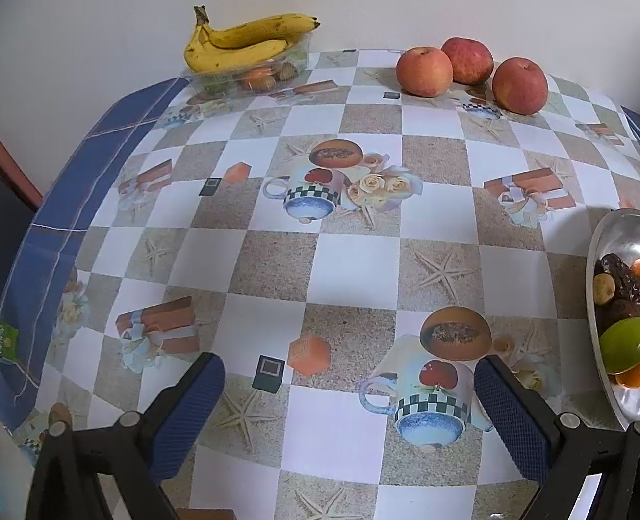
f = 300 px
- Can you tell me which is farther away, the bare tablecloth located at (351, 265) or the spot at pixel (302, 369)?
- The bare tablecloth located at (351, 265).
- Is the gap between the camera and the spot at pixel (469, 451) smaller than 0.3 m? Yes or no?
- Yes.
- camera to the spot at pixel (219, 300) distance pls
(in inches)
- 9.4 in.
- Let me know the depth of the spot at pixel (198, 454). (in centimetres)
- 18.0 cm.
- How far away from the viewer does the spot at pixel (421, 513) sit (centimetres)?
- 13.8 cm.
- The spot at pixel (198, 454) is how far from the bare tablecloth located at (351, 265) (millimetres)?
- 192 mm.
